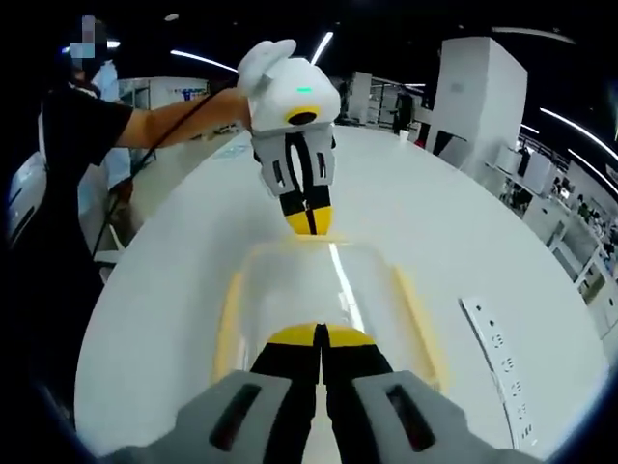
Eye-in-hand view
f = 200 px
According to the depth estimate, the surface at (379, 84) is 504.4 cm from the camera.
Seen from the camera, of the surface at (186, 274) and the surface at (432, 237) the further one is the surface at (432, 237).
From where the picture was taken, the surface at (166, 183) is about 219.3 cm away.
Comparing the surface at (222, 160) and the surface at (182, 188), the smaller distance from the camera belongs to the surface at (182, 188).
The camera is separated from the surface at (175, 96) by 348.0 cm.
